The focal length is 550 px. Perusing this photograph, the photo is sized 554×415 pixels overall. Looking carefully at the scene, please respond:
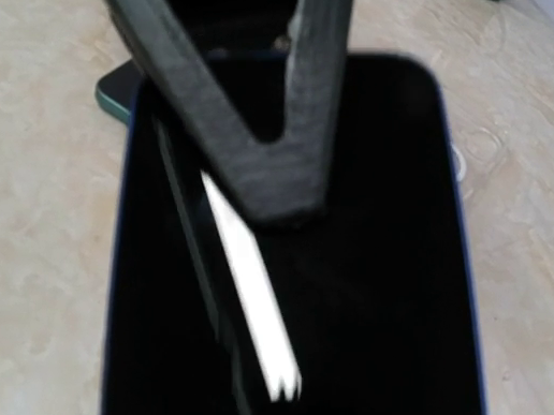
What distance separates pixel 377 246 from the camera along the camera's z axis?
0.349ft

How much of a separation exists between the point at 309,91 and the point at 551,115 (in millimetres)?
450

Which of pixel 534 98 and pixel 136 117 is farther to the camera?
pixel 534 98

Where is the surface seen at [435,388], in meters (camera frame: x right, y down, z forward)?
(0.029, 0.034, 0.097)

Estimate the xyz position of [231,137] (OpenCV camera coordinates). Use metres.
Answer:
(-0.009, -0.014, 0.106)

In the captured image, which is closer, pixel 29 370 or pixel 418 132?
pixel 418 132

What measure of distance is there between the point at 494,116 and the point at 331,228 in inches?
14.76

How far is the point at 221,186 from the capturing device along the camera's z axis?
10.7cm

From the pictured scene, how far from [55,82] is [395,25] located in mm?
311

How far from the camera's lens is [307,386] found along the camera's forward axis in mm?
99

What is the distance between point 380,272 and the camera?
0.344ft

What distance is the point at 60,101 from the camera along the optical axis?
283 mm

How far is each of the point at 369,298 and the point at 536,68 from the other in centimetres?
52.9

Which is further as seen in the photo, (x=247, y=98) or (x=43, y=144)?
(x=43, y=144)

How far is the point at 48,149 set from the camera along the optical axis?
0.852 ft

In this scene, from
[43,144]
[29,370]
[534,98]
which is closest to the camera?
[29,370]

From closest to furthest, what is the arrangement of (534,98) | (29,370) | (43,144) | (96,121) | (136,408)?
(136,408) → (29,370) → (43,144) → (96,121) → (534,98)

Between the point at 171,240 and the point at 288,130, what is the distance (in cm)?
3.2

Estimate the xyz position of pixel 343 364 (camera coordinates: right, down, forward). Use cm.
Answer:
(1.2, 2.9, 9.9)

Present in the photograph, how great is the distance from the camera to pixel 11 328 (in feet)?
0.654

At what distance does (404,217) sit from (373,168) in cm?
1.2

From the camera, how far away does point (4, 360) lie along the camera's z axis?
191mm

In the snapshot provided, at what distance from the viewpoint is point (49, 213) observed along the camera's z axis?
23.8 centimetres
